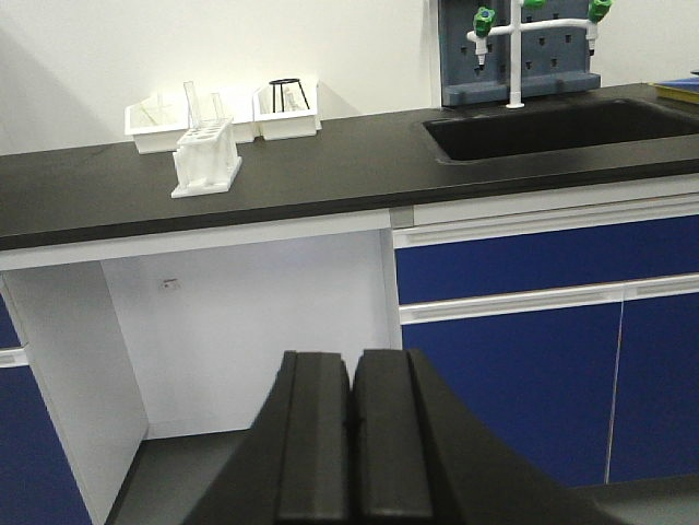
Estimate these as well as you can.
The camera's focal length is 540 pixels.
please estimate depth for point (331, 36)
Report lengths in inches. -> about 58.1 inches
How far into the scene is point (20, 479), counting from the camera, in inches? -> about 42.6 inches
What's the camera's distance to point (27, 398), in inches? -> about 39.8 inches
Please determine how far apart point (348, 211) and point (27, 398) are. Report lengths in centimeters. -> about 69.9 centimeters
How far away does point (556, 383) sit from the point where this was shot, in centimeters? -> about 101.6 centimeters
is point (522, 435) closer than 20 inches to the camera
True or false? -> false
